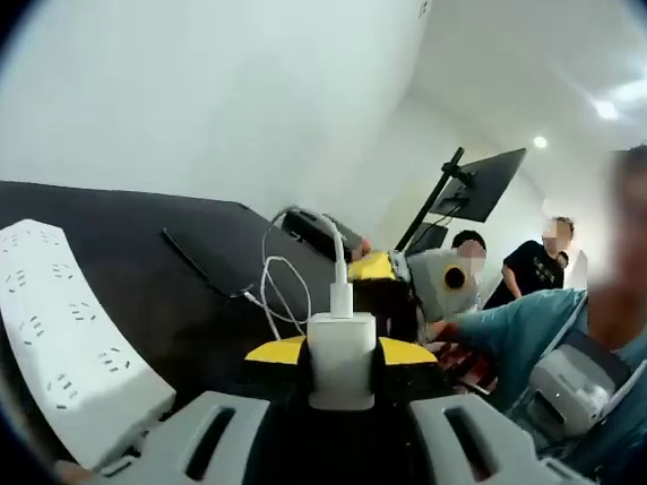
Q: Depth of the spot at (364, 183) from the viewer?
A: 2.41 m
Q: Depth of the spot at (300, 173) from the viewer?
A: 1.15 m
Q: Depth of the spot at (299, 224) from the viewer?
A: 1.37 m
Q: Depth of the spot at (348, 91) from the viewer?
A: 0.97 m
Q: Depth of the spot at (413, 175) from the viewer?
A: 2.26 m
Q: Depth of the spot at (416, 185) from the viewer?
A: 2.25 m
Q: Depth to the spot at (516, 201), please.
A: 1.98 m
